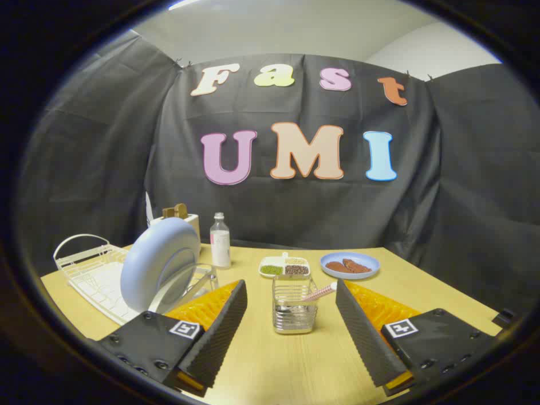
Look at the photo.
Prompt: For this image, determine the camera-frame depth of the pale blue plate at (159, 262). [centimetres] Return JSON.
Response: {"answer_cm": 19.8}

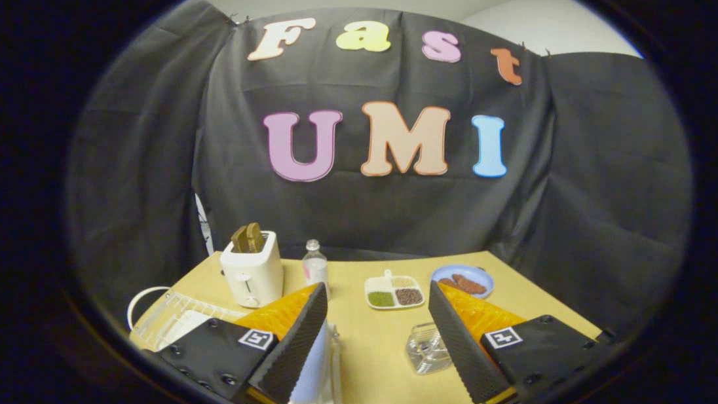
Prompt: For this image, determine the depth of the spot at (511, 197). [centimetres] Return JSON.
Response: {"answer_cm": 82.0}

